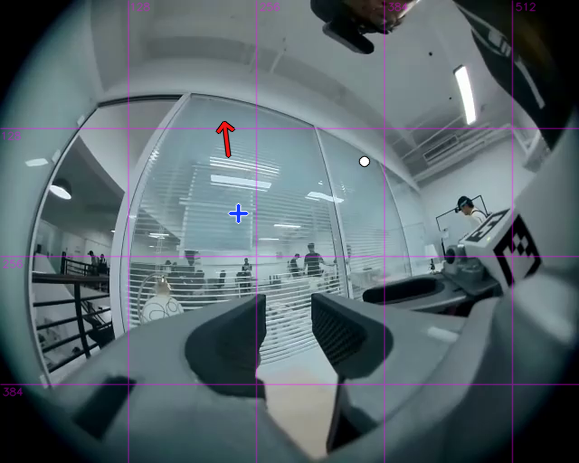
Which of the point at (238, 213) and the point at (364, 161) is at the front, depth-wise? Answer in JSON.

{"result": "point at (238, 213)"}

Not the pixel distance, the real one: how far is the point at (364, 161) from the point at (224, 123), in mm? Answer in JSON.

{"result_mm": 1364}

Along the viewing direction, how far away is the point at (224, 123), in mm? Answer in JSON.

{"result_mm": 690}

